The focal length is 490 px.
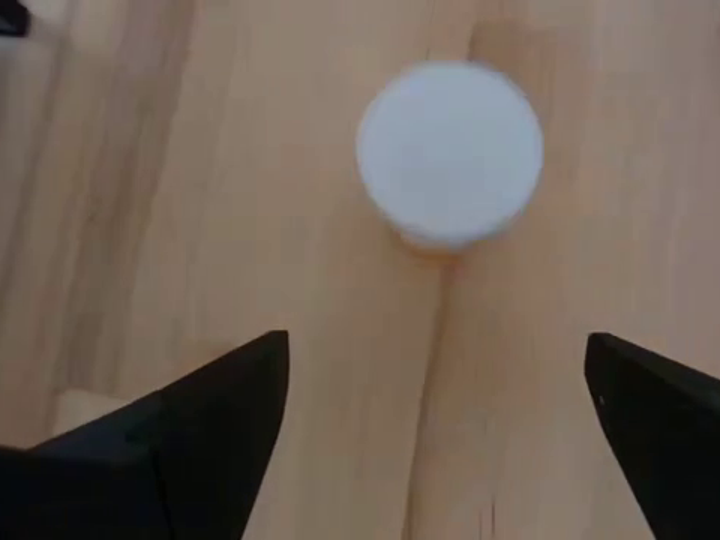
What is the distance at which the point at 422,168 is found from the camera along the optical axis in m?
0.12

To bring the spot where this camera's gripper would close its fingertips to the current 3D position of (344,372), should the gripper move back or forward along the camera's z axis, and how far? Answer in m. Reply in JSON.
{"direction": "forward", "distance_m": 0.076}

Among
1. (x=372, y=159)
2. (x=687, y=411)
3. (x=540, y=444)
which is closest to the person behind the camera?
(x=687, y=411)

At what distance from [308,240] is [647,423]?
0.14 m

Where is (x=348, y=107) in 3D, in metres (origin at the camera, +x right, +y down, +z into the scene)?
(-0.004, -0.065, 0.195)

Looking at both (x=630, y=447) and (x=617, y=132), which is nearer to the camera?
(x=630, y=447)

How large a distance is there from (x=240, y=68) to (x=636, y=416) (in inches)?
7.37

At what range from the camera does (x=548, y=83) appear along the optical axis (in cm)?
18.7

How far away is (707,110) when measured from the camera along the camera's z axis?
179 mm

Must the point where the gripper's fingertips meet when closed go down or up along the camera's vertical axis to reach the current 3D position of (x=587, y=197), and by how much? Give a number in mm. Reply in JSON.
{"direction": "up", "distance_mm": 48}

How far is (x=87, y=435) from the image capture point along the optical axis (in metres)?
0.06

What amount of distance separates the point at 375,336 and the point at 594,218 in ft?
0.32

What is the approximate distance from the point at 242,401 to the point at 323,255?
0.366 ft

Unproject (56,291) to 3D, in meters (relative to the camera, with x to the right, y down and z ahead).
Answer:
(-0.117, 0.009, 0.199)

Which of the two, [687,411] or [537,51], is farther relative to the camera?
[537,51]

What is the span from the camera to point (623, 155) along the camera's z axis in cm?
18.1

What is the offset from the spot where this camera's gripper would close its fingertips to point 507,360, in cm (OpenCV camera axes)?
(3.6, 1.4, 7.0)

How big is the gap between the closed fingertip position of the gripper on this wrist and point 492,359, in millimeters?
78

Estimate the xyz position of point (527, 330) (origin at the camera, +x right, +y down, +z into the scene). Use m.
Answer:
(0.063, 0.023, 0.178)

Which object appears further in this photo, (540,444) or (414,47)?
(414,47)

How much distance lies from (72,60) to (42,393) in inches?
5.26

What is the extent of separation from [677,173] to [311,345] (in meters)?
0.16

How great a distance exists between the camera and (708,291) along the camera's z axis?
172 millimetres

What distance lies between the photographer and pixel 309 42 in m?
0.20

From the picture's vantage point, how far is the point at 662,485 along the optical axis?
0.08 metres

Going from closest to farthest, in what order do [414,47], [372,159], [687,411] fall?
[687,411], [372,159], [414,47]

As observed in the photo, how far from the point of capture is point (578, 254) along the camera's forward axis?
179mm
